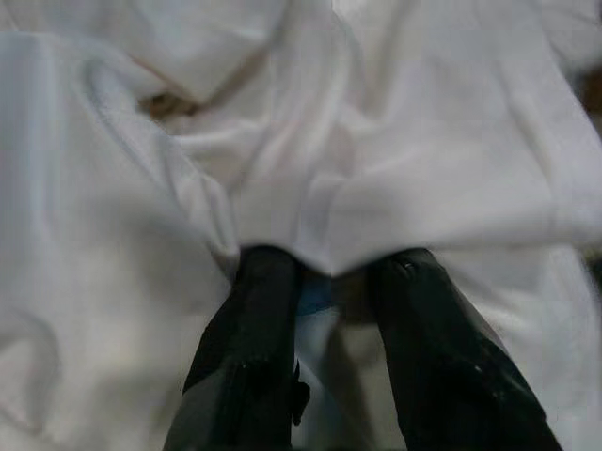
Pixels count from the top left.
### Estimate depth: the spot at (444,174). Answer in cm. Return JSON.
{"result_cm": 9.1}

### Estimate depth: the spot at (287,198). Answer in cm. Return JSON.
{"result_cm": 9.0}

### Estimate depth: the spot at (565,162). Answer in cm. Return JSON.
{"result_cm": 8.8}

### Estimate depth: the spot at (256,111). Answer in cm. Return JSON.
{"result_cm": 10.1}

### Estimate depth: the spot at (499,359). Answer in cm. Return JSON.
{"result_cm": 6.0}

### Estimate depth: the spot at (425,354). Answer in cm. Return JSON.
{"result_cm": 6.3}

